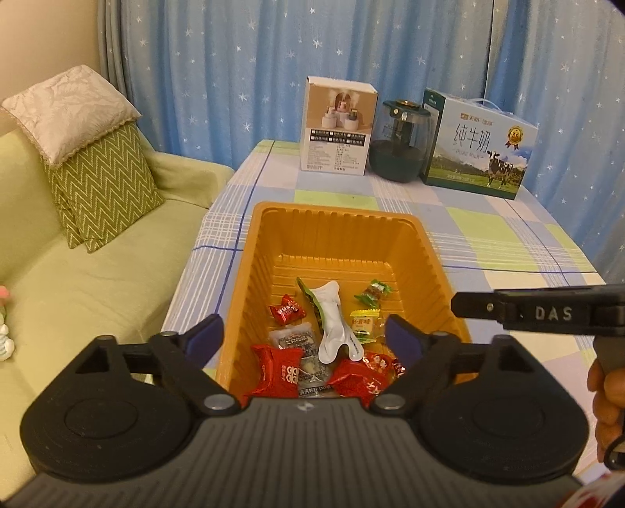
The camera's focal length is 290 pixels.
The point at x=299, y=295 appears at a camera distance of 0.333 m.
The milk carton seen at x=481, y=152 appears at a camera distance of 0.534 m.
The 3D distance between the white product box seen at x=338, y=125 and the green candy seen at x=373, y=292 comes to 0.349 m.
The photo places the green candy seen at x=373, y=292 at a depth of 0.325 m.
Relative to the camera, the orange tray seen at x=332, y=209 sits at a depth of 0.361 m.
